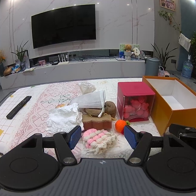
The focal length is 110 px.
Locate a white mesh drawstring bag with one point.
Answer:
[90,100]

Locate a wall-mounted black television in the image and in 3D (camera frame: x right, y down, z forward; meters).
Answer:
(63, 25), at (-0.583, -1.221, 1.540)

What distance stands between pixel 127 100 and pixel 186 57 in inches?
102.79

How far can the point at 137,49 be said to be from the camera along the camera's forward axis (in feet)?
6.01

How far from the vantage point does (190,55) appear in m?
1.74

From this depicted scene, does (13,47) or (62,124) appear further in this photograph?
(13,47)

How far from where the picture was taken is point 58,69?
179.8 centimetres

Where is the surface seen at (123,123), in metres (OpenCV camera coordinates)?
(0.081, 0.081, 0.353)

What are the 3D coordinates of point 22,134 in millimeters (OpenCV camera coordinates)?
(-293, 137, 349)

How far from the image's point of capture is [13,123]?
15.65 inches

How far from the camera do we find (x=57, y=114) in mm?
352

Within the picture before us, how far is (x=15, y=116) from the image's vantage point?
449 mm

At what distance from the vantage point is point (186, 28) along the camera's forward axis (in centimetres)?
154.5

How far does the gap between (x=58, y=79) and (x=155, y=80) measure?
67.43 inches

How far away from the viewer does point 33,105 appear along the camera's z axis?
525mm

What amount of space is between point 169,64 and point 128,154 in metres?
2.44

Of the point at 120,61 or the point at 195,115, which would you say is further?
the point at 120,61

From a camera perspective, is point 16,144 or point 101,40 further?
point 101,40

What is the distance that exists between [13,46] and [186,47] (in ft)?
11.99

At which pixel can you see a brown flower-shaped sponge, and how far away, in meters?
(96, 122), 0.344 meters

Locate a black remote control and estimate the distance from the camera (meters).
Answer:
[18, 107], 0.497 meters
